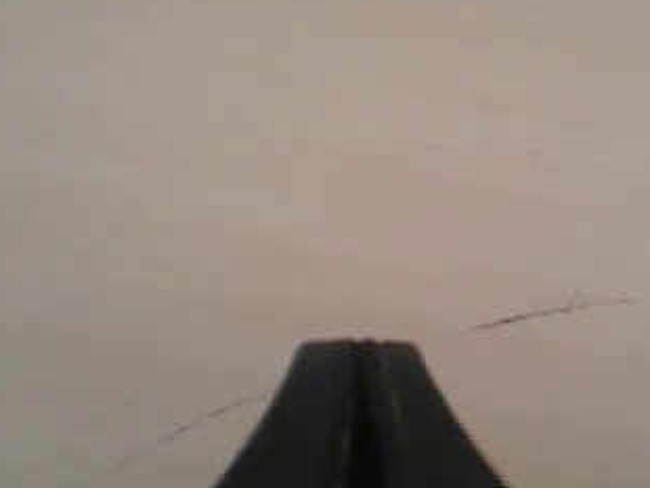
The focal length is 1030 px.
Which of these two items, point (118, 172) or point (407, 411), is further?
point (118, 172)

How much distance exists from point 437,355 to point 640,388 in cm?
7.1

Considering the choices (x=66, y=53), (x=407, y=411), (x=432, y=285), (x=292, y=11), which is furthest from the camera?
(x=292, y=11)

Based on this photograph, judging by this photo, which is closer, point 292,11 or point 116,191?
point 116,191

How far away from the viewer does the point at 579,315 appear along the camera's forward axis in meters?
0.388

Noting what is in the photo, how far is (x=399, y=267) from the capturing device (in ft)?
1.313

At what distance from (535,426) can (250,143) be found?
18.2 centimetres

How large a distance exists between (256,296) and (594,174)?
171 mm

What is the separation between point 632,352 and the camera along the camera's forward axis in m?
0.375

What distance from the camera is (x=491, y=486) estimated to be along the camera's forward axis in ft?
0.286

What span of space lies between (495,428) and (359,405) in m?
0.253

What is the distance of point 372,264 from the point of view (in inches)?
15.75

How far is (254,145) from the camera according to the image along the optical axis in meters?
0.453

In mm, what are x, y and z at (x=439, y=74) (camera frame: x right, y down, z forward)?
(58, -86, 513)

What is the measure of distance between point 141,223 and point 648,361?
0.646 ft

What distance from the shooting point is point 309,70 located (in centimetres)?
50.6

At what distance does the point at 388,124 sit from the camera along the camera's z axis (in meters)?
0.475

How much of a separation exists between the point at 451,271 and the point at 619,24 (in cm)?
24.7

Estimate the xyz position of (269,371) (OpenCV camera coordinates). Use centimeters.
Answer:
(-1.9, 4.3, 35.5)

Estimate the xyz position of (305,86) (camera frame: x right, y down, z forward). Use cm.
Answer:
(-1.0, -7.6, 49.4)

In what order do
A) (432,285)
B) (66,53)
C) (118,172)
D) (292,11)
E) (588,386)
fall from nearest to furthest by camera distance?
(588,386)
(432,285)
(118,172)
(66,53)
(292,11)

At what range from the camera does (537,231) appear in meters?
0.424
